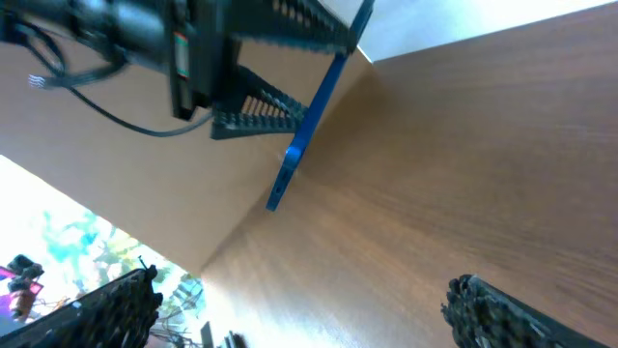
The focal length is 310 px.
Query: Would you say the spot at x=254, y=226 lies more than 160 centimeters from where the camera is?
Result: no
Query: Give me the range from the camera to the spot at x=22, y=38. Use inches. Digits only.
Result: 8
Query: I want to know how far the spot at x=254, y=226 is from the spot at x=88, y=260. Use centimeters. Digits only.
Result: 188
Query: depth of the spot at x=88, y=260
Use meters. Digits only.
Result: 2.07
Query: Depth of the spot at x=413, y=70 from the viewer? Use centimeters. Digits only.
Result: 73
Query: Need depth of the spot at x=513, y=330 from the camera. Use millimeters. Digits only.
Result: 69
